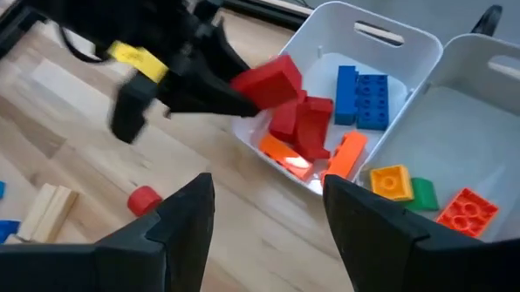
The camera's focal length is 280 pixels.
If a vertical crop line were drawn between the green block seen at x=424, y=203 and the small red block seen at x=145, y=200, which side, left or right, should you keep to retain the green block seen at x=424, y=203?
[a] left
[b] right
b

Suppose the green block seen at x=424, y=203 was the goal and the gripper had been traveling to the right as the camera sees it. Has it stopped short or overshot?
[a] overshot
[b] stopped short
b

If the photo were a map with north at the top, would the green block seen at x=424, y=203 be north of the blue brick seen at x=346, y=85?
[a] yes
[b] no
b

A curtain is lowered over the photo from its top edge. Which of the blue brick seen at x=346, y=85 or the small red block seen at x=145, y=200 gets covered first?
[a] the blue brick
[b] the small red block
a

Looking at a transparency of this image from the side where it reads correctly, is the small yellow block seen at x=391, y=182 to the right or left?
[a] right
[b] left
a

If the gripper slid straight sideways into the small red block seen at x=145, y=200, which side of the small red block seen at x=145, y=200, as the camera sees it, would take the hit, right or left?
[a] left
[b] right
b

